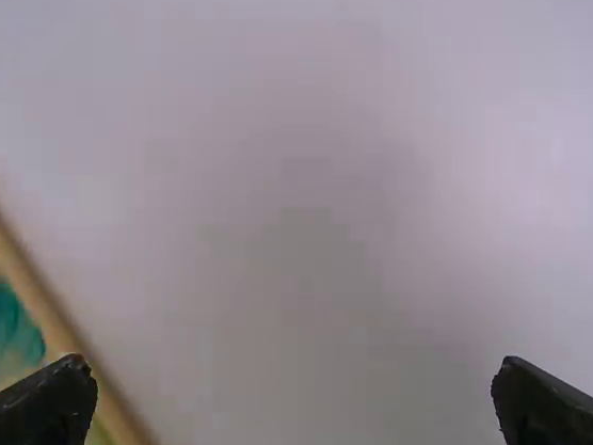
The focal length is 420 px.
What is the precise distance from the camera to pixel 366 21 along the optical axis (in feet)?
0.463

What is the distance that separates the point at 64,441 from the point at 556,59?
164mm

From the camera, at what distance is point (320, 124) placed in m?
0.148

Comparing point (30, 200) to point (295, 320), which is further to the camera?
point (30, 200)

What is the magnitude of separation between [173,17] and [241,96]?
0.042m

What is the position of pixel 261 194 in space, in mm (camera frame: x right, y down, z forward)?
(-13, -10, 156)

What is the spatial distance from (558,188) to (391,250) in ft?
0.180

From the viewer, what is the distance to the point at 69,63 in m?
0.173

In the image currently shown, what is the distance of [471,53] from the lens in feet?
0.438

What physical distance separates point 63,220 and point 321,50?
0.131 meters

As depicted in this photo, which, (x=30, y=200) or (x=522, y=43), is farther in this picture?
(x=30, y=200)

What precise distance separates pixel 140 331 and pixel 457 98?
152mm

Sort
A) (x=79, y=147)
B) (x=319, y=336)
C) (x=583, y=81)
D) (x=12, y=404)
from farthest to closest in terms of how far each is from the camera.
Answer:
(x=79, y=147) → (x=319, y=336) → (x=583, y=81) → (x=12, y=404)

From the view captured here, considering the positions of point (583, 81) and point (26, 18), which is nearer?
point (583, 81)

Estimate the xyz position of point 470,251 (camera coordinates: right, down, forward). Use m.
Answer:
(0.058, 0.010, 0.139)

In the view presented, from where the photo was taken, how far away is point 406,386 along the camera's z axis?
148 mm

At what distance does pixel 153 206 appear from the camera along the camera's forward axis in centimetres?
16.8

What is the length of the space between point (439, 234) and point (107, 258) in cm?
13.5

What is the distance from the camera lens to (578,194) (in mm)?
129

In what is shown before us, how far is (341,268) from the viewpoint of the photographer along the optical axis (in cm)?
15.0

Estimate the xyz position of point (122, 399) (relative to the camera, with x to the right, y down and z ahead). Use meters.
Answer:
(-0.076, 0.077, 0.178)

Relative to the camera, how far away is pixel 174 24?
15.9 cm

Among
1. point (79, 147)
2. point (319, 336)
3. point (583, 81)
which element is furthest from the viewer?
point (79, 147)
